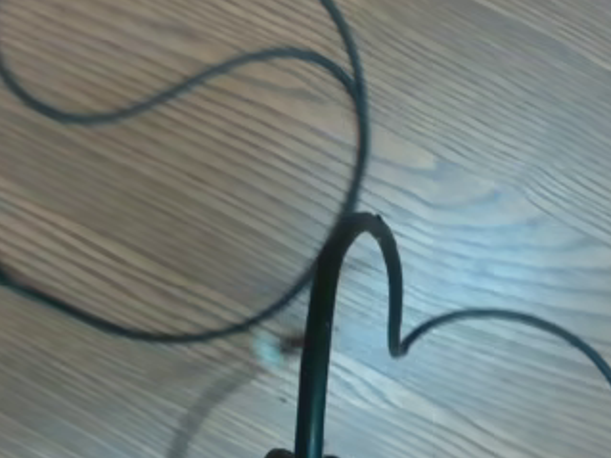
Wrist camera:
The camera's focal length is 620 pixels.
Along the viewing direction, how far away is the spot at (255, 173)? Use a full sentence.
Relative to the camera, the spot at (255, 173) sits at a depth of 0.34 m.
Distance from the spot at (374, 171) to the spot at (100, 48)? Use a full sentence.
From the spot at (100, 48) to the spot at (374, 171) it is 0.16 m.
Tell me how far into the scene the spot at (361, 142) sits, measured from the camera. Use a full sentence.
Looking through the camera, the spot at (361, 142) is about 0.35 m away.
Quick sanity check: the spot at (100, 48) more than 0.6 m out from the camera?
No
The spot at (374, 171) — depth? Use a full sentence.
In this image, the depth of the spot at (374, 171) is roughly 0.35 m.
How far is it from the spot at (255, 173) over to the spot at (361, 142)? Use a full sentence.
The actual distance between the spot at (255, 173) and the spot at (361, 142) is close to 0.06 m.
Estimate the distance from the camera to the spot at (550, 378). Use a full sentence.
Relative to the camera, the spot at (550, 378) sits at a depth of 0.35 m.
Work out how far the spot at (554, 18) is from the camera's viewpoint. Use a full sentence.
The camera's distance to the spot at (554, 18) comes out to 0.35 m.
